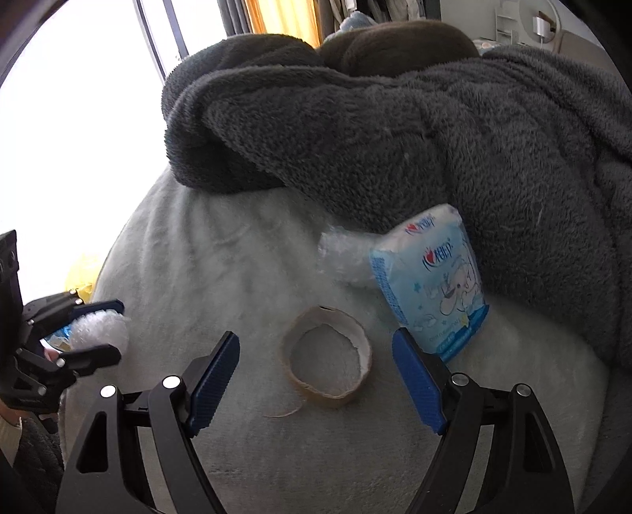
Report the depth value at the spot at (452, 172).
Around 4.7 inches.
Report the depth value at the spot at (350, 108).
Around 5.1 inches.
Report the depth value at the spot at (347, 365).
Around 4.8 inches.
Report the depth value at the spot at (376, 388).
Around 4.4 inches.
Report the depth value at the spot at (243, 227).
Around 8.0 inches.
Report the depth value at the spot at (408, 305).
Around 4.0 inches.
